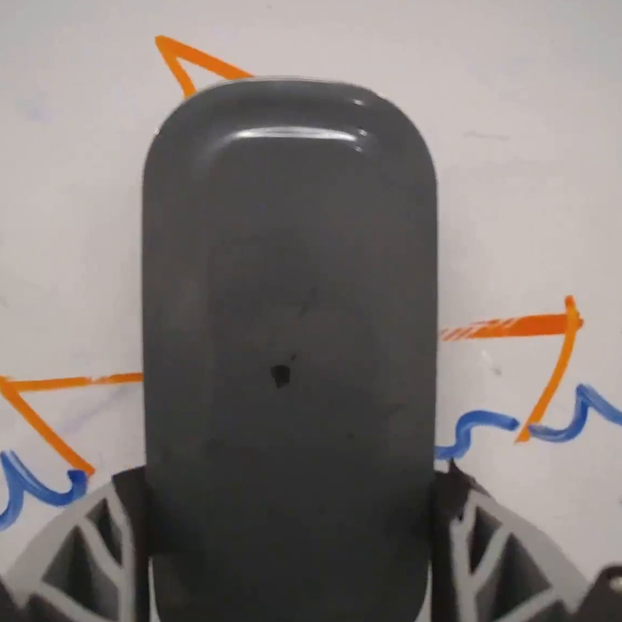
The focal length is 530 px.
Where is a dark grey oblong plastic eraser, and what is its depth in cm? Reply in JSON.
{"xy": [290, 196], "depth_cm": 10.0}
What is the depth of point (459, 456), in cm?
13.0
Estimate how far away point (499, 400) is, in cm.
12.9
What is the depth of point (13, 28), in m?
0.12
